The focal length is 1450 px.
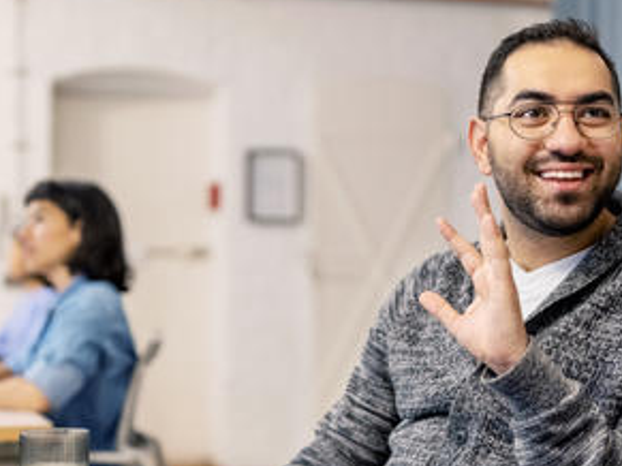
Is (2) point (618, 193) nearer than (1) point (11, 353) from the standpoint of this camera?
Yes

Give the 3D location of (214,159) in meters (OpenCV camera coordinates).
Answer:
(-0.55, -0.42, 8.31)

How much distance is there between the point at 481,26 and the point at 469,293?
21.5ft

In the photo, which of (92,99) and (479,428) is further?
(92,99)

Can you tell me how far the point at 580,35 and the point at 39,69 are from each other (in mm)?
5793

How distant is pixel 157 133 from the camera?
8297 mm

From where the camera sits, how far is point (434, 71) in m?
8.55

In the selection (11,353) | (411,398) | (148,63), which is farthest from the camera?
(148,63)

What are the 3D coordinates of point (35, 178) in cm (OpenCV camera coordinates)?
(-148, -29, 783)

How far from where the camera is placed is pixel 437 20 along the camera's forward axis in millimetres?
8554

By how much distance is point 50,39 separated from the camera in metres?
7.89

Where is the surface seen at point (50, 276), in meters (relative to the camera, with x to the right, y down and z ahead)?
(-0.88, 0.15, 4.90)

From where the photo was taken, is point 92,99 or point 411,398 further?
point 92,99

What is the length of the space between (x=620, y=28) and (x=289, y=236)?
2.13 metres

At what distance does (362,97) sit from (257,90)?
61 centimetres

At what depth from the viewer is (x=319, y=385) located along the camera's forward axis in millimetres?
8254

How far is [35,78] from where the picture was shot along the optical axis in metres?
7.87

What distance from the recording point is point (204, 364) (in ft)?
27.2

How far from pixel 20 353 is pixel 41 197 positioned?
0.76m

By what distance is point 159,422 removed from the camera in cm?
822

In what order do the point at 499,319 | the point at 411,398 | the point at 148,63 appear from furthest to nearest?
the point at 148,63 → the point at 411,398 → the point at 499,319

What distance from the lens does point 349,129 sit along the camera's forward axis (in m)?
8.31

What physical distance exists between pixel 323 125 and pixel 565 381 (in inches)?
256
